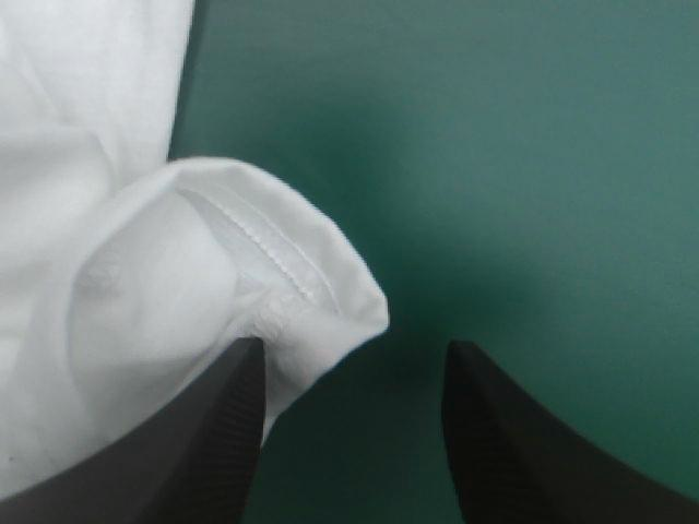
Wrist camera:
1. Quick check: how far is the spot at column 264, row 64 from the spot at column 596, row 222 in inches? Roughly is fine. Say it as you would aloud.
three inches
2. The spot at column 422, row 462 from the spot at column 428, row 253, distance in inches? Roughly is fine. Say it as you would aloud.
two inches
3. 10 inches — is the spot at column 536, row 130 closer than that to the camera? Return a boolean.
true
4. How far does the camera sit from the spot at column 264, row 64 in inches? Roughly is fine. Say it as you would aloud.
five inches
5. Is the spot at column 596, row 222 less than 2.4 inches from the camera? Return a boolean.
false
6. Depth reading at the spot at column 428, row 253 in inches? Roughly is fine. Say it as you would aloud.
five inches
